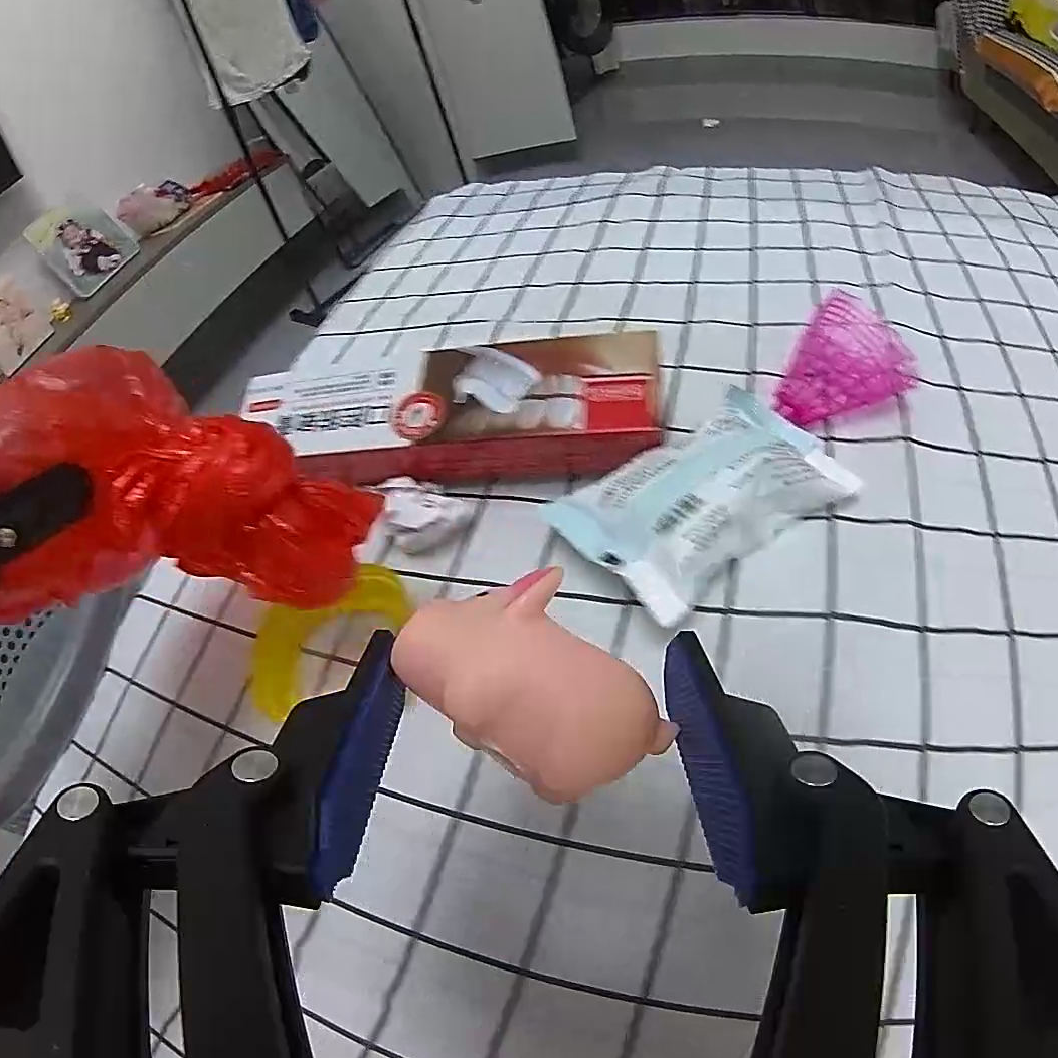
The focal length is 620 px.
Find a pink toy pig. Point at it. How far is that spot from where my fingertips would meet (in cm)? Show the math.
Where the fingertips would meet: at (539, 678), depth ≈ 12.9 cm
Pink toy pig: at (521, 690), depth ≈ 9.3 cm
Ahead = object depth - fingertip depth = 9.3 - 12.9 = -3.6 cm
Right of the fingertips ≈ -0.3 cm
Down from the fingertips ≈ -0.8 cm
Straight-line distance = √(ahead² + right² + down²) = √((-3.6)² + (-0.3)² + (-0.8)²) = 3.7 cm
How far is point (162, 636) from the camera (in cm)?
28.0
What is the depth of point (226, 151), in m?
1.38
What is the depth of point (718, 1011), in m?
0.13
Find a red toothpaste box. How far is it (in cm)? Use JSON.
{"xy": [532, 408], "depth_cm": 25.3}
